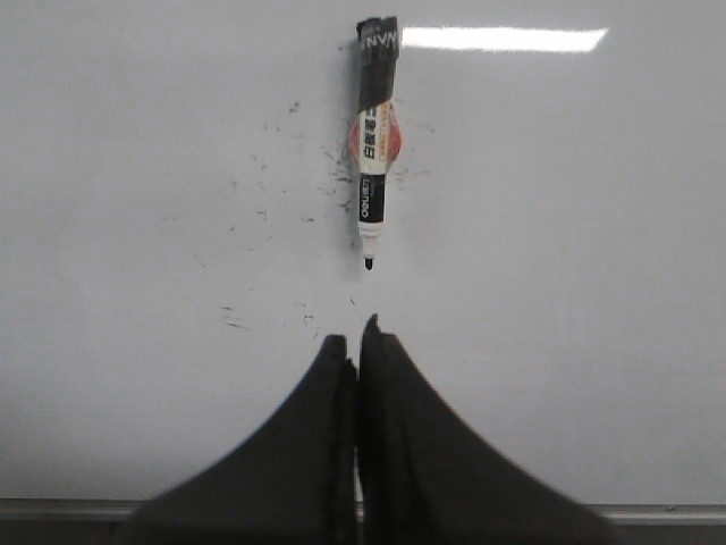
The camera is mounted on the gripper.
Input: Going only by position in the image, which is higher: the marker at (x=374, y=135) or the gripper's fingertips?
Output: the marker at (x=374, y=135)
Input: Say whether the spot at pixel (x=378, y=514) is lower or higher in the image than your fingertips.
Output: lower
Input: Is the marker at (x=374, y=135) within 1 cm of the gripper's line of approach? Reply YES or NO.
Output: NO
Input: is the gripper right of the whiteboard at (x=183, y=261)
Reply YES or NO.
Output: YES
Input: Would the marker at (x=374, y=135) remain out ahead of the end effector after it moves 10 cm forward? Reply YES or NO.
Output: YES
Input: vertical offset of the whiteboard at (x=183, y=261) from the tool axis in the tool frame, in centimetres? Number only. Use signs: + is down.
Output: 6
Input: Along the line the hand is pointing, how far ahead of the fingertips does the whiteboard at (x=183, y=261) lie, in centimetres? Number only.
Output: 23
